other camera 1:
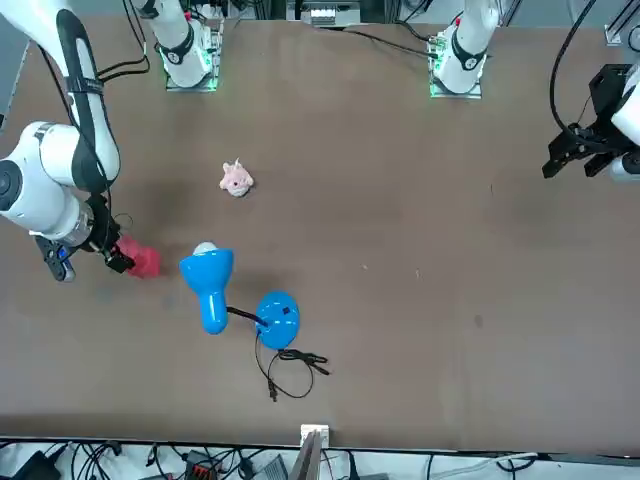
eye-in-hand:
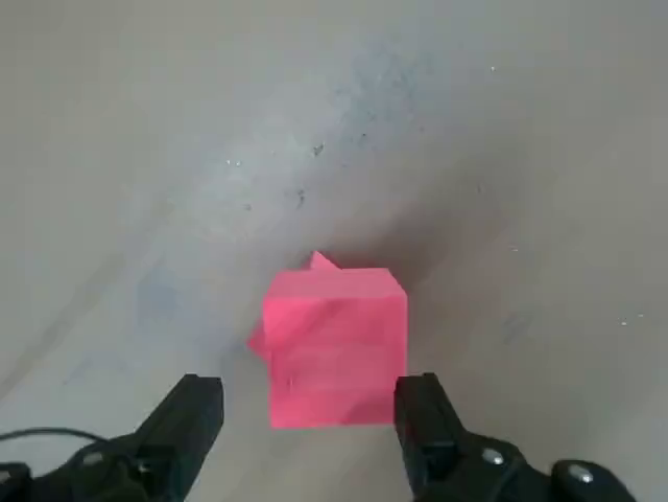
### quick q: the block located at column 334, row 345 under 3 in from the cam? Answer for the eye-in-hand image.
no

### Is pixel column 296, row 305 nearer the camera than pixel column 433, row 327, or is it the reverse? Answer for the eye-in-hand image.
pixel column 296, row 305

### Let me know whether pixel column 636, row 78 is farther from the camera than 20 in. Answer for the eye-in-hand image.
no

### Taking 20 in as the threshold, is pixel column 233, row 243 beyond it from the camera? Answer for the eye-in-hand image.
no

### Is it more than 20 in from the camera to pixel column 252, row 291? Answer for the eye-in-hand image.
no

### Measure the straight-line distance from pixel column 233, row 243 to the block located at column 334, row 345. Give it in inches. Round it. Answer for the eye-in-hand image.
about 6 in

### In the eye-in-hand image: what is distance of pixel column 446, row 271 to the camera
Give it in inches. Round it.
about 11 in

